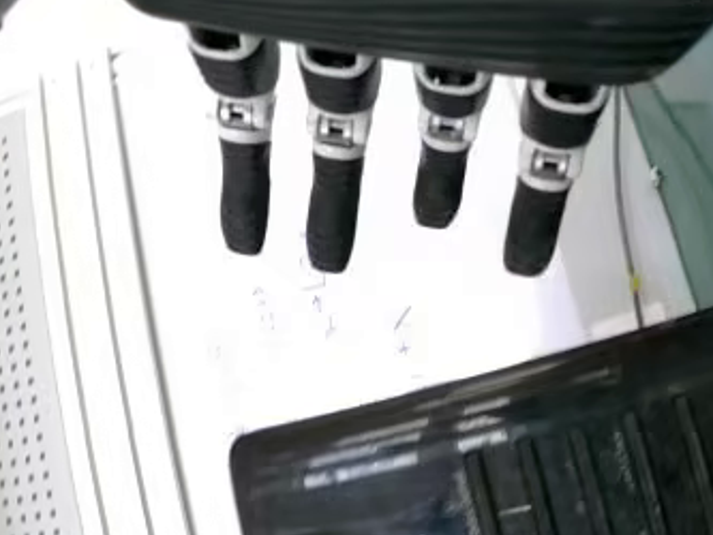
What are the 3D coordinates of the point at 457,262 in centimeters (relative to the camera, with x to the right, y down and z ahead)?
(9.9, -0.5, 78.0)

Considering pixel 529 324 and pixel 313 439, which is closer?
pixel 313 439

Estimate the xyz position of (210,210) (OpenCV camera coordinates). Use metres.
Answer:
(-0.158, -0.061, 0.857)

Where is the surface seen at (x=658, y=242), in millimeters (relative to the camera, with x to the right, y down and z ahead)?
(275, -22, 695)

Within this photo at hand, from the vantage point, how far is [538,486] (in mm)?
262

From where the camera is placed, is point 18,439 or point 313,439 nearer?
point 313,439

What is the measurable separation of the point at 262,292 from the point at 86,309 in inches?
8.31

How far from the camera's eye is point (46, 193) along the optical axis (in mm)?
904

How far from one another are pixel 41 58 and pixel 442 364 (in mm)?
599

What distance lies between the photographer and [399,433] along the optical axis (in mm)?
281

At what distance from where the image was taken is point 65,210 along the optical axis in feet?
2.939

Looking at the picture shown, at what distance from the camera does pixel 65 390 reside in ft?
2.866

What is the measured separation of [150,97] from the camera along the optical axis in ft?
2.909

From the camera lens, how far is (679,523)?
24.8 cm

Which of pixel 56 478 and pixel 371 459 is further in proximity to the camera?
pixel 56 478

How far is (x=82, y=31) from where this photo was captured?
2.956 feet

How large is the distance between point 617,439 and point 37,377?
780mm

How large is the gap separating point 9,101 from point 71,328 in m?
0.300

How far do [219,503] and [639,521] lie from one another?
64.5 cm

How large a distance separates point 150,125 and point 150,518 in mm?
436

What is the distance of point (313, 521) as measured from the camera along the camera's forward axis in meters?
0.277
